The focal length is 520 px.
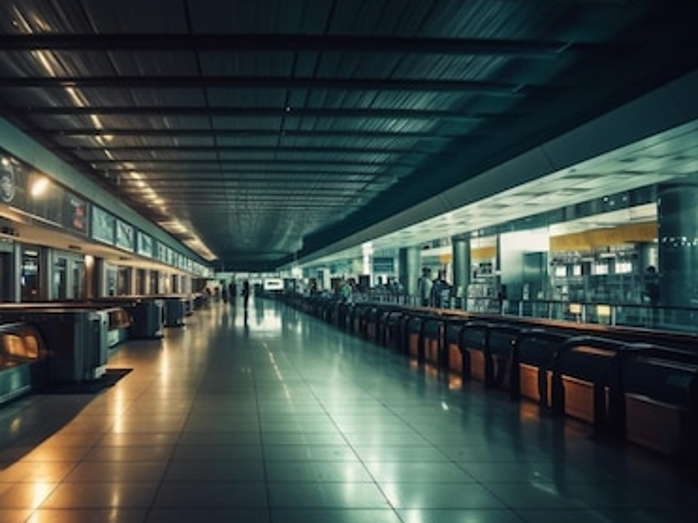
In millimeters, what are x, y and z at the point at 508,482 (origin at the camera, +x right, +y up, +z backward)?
(1280, -1835, -4501)

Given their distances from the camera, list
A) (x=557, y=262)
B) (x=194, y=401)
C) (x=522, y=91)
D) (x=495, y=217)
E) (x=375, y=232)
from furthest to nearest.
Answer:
1. (x=557, y=262)
2. (x=375, y=232)
3. (x=495, y=217)
4. (x=522, y=91)
5. (x=194, y=401)

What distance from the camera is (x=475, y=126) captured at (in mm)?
12486

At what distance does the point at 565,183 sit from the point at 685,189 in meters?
3.00

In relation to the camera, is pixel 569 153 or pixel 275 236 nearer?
pixel 569 153

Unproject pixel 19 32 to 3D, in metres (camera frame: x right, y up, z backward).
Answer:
(-4.45, 3.11, -6.44)

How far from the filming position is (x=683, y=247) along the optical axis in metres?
14.3

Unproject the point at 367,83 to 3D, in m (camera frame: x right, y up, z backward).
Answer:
(0.24, 2.98, -9.04)

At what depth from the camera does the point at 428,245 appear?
30.8 m

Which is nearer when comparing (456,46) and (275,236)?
(456,46)

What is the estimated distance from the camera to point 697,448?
5172mm

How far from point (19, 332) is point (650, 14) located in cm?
990

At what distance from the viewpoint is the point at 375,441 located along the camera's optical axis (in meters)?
5.44

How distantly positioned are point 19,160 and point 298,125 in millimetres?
5915

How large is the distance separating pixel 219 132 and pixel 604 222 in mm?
17386

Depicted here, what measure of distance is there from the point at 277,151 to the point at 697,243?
1052 centimetres

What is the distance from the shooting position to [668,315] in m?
12.8

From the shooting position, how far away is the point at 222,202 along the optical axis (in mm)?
22234

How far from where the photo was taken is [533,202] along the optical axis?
15.8 meters

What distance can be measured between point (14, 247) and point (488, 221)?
17.5 metres

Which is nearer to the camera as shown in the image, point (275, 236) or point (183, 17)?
point (183, 17)

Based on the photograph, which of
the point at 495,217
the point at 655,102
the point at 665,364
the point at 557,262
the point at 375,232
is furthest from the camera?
the point at 557,262

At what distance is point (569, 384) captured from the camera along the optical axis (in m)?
7.17
